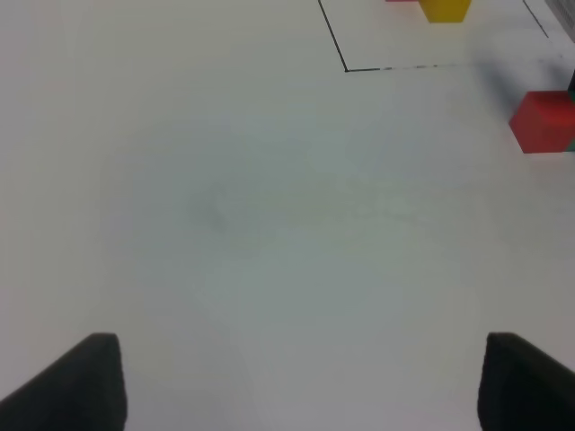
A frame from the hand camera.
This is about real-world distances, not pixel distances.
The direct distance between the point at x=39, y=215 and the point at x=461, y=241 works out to 31.9 cm.
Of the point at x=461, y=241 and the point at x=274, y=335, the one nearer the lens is the point at x=274, y=335.
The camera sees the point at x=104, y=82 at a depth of 49.3 cm.
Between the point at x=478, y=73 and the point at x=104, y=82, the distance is 35.7 cm.
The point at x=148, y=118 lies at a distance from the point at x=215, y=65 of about 9.0 cm.
